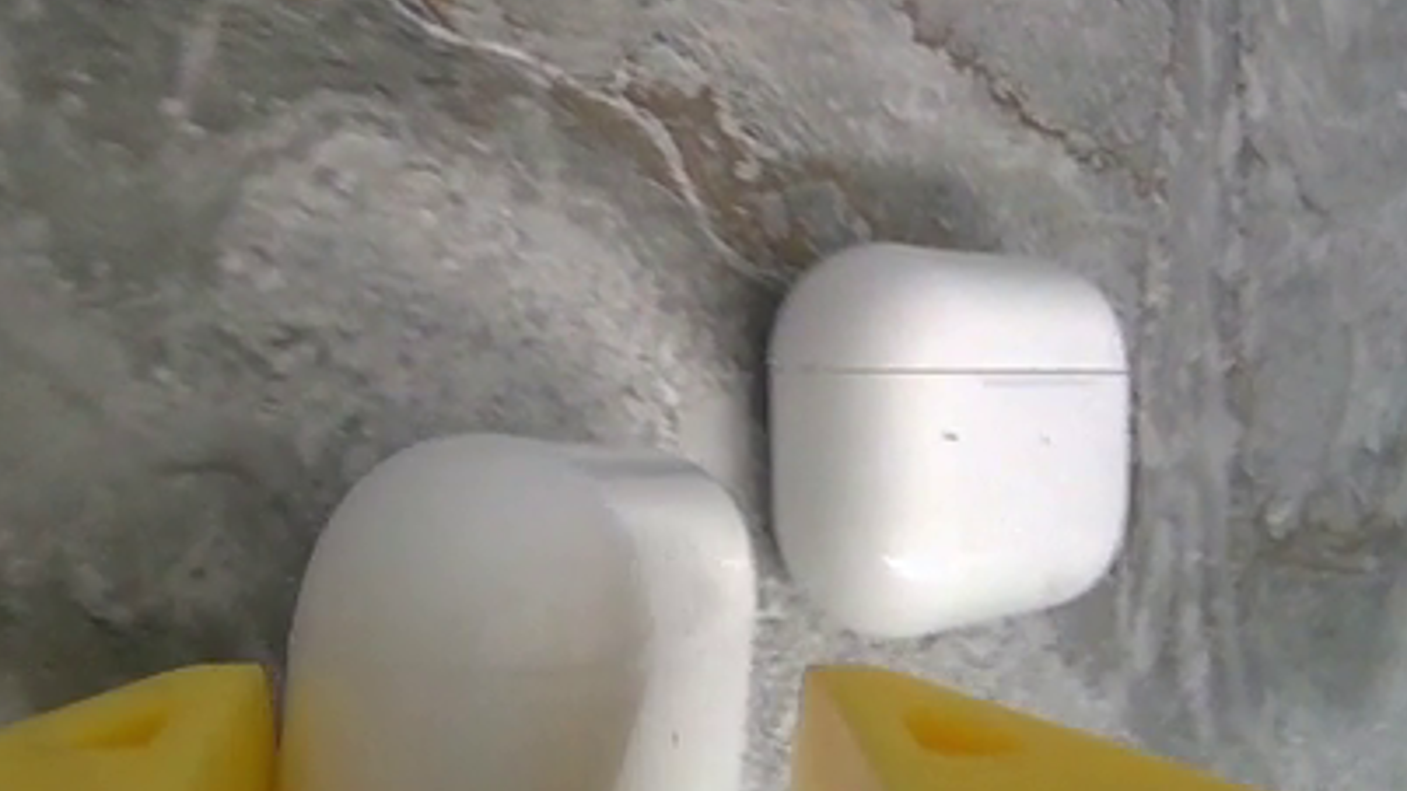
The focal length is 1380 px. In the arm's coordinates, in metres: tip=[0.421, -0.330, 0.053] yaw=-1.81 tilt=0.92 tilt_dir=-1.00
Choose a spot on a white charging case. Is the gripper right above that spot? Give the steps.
White charging case: pixel (516, 729)
Where the gripper would land: (525, 741)
Error right in the image ≈ 0.000 m
Error up in the image ≈ 0.001 m
Image right, in the arm's axes = (cos(yaw), sin(yaw)) = (cos(-1.81), sin(-1.81)) = (-0.237, -0.972)
Image up, in the arm's axes = (-sin(yaw), cos(yaw)) = (0.972, -0.237)
Move = error right · image right + error up · image up = 0.000 · (-0.237, -0.972) + 0.001 · (0.972, -0.237) = (0.001, 0.000) m
Target = tip + move = (0.421, -0.330) + (0.001, 0.000) = (0.422, -0.330) m
Length of the move = √(0.001² + 0.000²) = 0.001 m
Lined up (within 0.02 m)? 0.001 < 0.02, so yes
